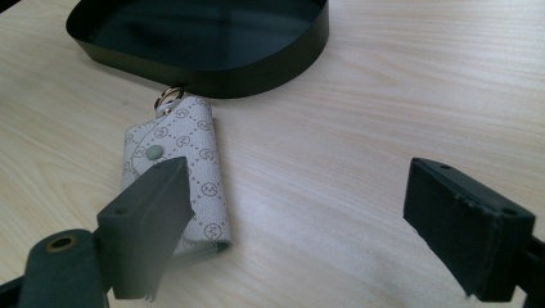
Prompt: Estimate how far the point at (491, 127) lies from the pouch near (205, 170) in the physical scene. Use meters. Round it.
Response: around 0.17 meters

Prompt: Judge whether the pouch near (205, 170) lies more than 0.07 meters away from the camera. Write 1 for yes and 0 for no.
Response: 1

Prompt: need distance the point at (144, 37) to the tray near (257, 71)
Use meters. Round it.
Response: around 0.18 meters

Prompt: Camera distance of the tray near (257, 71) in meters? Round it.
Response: around 0.20 meters

